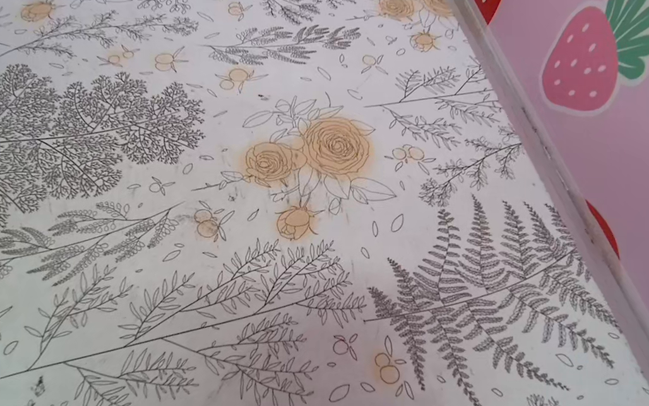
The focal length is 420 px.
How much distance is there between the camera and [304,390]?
179 mm

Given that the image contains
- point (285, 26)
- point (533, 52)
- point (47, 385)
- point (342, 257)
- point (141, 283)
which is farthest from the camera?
point (533, 52)

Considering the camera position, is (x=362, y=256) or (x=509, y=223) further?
(x=509, y=223)

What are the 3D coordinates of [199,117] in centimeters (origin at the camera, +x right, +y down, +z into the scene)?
(-7.5, -4.7, 25.3)

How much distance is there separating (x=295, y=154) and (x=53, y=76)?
152 mm

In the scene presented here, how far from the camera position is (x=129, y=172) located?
22.5cm

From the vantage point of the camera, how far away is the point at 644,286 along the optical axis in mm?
266

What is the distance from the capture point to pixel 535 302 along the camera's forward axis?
0.22m

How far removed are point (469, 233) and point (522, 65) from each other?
6.71 inches

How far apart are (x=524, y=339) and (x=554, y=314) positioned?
0.078ft

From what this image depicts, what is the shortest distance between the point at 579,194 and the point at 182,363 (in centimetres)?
28.0

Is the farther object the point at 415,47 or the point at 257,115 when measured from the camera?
the point at 415,47

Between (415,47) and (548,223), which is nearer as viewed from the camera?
(548,223)

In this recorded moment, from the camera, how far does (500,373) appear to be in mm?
198

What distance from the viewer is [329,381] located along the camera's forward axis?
0.18 meters

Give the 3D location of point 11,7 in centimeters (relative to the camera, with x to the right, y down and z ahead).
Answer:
(-20.7, -11.9, 27.9)

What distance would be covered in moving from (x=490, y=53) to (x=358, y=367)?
255mm

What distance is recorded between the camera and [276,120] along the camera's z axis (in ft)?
0.86

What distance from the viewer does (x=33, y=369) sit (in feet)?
0.54

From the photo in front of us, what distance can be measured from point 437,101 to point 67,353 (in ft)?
0.83

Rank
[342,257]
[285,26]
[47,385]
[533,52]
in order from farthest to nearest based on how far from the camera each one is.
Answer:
[533,52], [285,26], [342,257], [47,385]

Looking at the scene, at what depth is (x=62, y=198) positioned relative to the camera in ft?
0.69

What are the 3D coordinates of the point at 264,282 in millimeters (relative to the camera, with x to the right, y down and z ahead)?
(-30, 36, 203)
